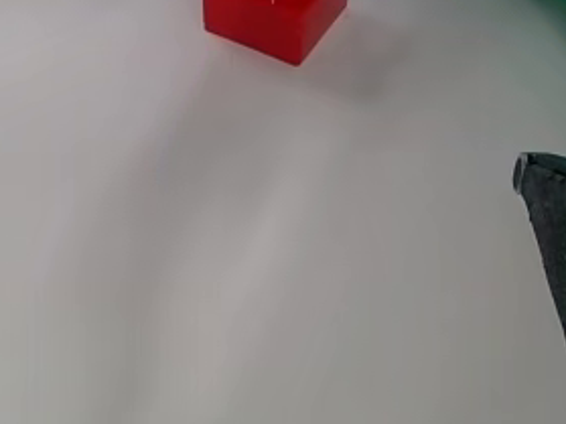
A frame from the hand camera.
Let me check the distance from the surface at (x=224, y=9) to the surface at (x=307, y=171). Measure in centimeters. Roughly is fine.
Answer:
5
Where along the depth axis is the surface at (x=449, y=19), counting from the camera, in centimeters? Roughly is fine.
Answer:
24
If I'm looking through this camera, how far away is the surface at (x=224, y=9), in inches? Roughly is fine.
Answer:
9
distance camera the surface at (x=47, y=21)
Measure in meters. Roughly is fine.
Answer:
0.23
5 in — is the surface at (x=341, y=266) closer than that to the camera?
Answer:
No
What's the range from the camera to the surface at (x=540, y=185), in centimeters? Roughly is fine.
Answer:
10
